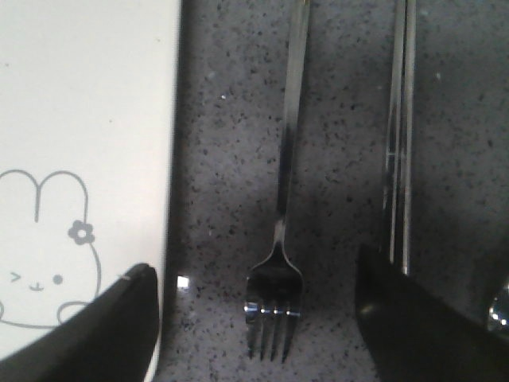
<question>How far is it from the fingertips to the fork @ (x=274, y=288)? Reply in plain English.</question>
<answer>The fork @ (x=274, y=288) lies roughly 0.059 meters from the fingertips.</answer>
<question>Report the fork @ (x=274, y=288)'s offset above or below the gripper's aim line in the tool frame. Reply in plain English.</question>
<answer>For the arm to point straight at the fork @ (x=274, y=288), its up/down shift in the gripper's frame is 0.034 meters down.</answer>
